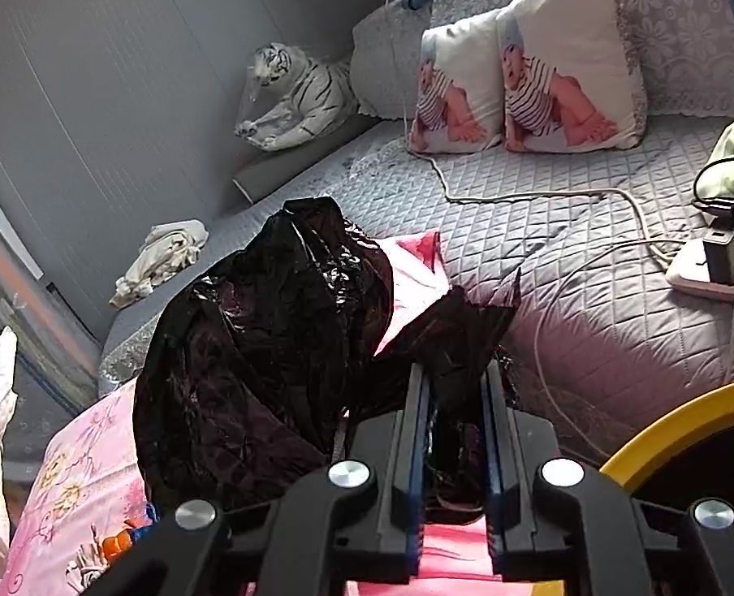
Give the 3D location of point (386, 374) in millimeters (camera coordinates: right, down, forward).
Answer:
(5, 18, 120)

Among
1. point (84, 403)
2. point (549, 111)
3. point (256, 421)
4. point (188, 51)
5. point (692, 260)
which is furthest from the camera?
point (188, 51)

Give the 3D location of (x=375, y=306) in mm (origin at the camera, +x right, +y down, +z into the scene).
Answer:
(2, 2, 136)

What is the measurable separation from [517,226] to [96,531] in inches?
29.48

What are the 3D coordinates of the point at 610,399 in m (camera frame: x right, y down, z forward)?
(0.267, 0.119, 0.502)

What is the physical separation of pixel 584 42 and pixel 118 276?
2.331 m

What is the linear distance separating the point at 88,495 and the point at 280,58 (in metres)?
1.985

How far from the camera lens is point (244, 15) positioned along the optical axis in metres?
2.185

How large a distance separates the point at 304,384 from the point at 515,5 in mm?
1113

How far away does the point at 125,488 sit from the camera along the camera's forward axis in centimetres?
51.9

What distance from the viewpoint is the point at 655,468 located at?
254 mm

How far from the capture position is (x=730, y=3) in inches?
19.83

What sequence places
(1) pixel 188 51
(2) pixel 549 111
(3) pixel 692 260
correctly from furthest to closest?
(1) pixel 188 51 → (2) pixel 549 111 → (3) pixel 692 260

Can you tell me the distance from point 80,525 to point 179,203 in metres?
2.076

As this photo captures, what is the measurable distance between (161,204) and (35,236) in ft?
2.391

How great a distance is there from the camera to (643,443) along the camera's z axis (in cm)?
25.8

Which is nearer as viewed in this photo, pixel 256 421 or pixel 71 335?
pixel 256 421

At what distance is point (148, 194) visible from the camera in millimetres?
2297

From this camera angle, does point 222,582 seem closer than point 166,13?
Yes

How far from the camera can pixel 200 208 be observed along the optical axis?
2.399 meters

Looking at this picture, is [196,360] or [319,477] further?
[196,360]

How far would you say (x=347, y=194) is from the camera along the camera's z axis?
4.730ft

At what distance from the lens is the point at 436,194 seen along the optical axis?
3.550 ft
